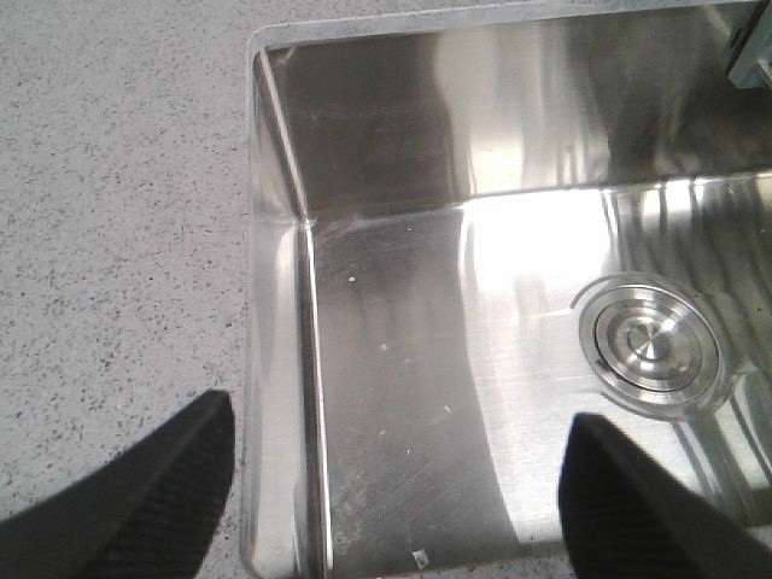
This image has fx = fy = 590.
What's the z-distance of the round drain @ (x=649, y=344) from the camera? 508 mm, roughly.
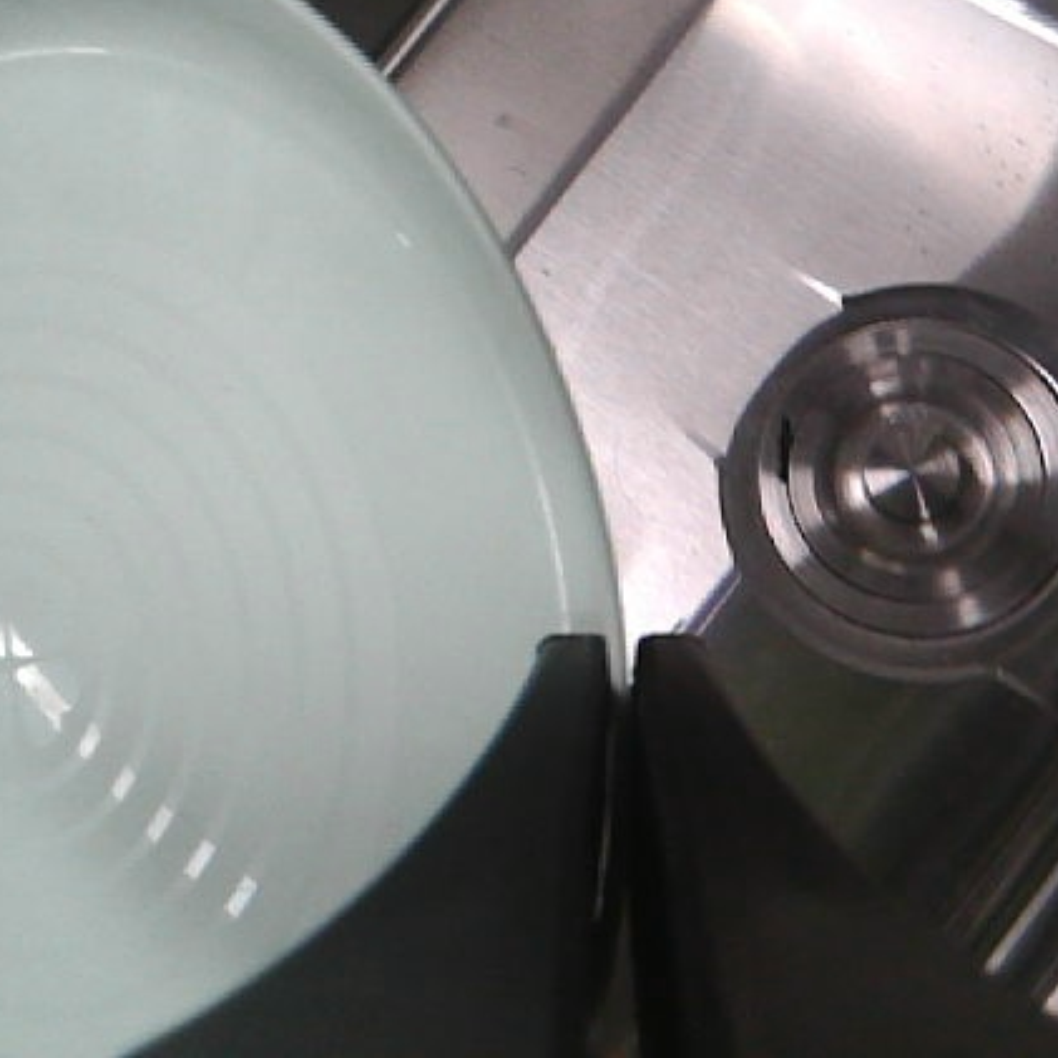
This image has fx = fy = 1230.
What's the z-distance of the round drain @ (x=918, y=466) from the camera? 444 mm, roughly.
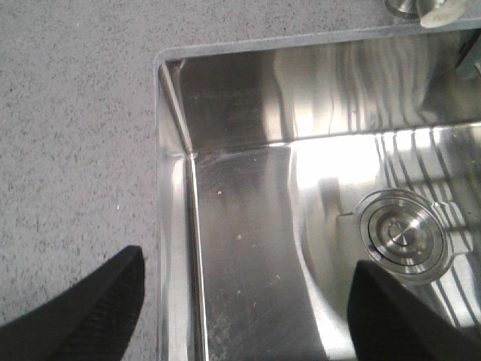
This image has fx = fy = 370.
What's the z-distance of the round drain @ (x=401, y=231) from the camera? 520 mm, roughly.
